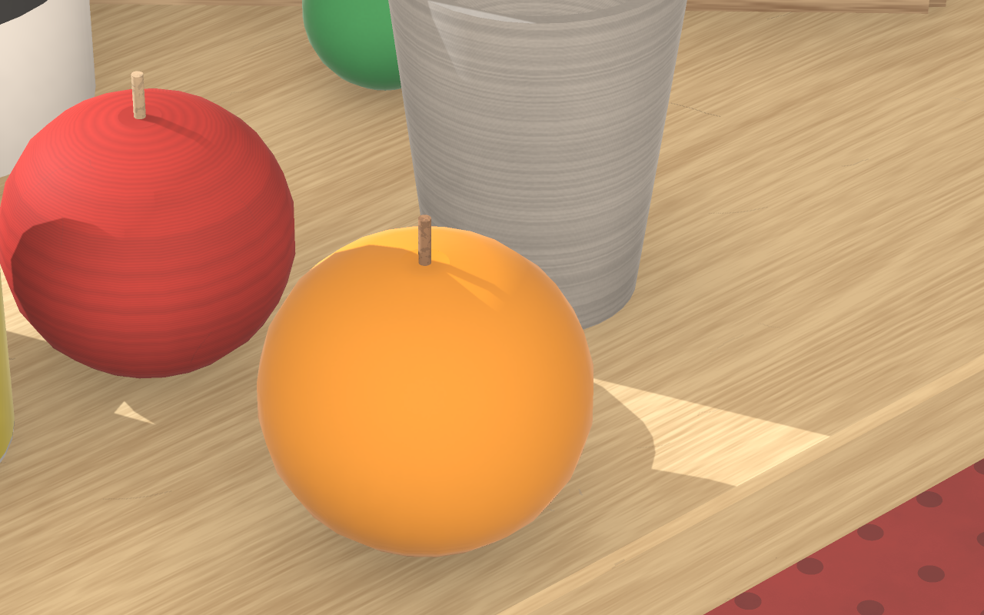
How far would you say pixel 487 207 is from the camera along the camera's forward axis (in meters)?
0.70

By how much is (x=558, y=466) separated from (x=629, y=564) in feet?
0.12

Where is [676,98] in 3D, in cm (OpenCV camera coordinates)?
(4.5, -5.1, 80.7)

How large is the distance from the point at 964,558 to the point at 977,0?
1290mm

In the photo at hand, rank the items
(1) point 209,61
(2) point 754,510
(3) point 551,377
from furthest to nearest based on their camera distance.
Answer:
1. (1) point 209,61
2. (2) point 754,510
3. (3) point 551,377

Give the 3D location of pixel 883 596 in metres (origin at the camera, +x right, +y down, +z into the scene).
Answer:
(0.245, 0.181, 2.072)

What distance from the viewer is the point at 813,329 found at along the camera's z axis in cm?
72.7

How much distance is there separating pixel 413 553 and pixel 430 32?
0.11m

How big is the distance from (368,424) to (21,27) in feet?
0.59

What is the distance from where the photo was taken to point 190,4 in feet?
2.77

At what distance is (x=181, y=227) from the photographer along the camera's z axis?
0.68m

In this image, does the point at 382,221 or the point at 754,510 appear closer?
the point at 754,510

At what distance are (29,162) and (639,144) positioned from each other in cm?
12.8

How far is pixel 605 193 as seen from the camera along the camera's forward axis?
2.306ft

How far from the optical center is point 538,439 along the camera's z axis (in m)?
0.63

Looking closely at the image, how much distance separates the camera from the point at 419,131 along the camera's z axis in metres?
0.70

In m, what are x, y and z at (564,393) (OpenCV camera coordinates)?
(0.014, 0.016, 0.637)

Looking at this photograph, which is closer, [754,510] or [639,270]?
[754,510]

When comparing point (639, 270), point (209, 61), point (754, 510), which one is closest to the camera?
point (754, 510)

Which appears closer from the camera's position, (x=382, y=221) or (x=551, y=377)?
(x=551, y=377)

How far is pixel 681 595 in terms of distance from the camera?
0.68 m

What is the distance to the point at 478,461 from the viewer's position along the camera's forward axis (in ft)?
2.06

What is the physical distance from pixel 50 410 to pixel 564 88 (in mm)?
129
